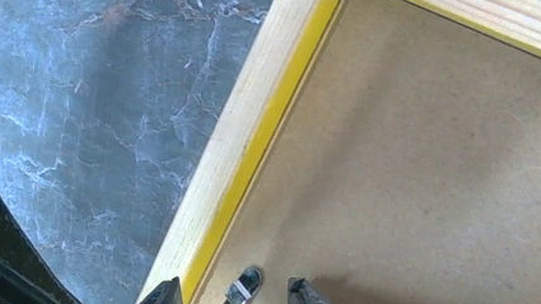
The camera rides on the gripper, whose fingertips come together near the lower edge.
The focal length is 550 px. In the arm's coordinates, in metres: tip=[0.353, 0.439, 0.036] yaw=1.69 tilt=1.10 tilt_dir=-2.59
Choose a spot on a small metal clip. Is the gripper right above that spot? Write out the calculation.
Small metal clip: pixel (245, 288)
Spot straight below the gripper: (271, 288)
Offset right in the image ≈ -0.009 m
Offset up in the image ≈ 0.000 m
Image right, in the arm's axes = (cos(yaw), sin(yaw)) = (cos(1.69), sin(1.69)) = (-0.119, 0.993)
Image up, in the arm's axes = (-sin(yaw), cos(yaw)) = (-0.993, -0.119)
Move = offset right * image right + offset up * image up = -0.009 * (-0.119, 0.993) + 0.000 * (-0.993, -0.119) = (0.001, -0.009) m
New position = tip + move = (0.353, 0.439) + (0.001, -0.009) = (0.354, 0.430) m
Length of the move = sqrt(0.001^2 + (-0.009)^2) = 0.009 m
Lined up (within 0.02 m)? 0.009 < 0.02, so yes
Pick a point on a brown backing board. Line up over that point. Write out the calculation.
Brown backing board: pixel (511, 215)
Spot straight below the gripper: (271, 288)
Offset right in the image ≈ 0.065 m
Offset up in the image ≈ 0.018 m
Image right, in the arm's axes = (cos(yaw), sin(yaw)) = (cos(1.69), sin(1.69)) = (-0.119, 0.993)
Image up, in the arm's axes = (-sin(yaw), cos(yaw)) = (-0.993, -0.119)
Move = offset right * image right + offset up * image up = 0.065 * (-0.119, 0.993) + 0.018 * (-0.993, -0.119) = (-0.026, 0.062) m
New position = tip + move = (0.353, 0.439) + (-0.026, 0.062) = (0.327, 0.501) m
Length of the move = sqrt((-0.026)^2 + 0.062^2) = 0.067 m
Lined up already (within 0.02 m)? 0.067 >= 0.02, so no
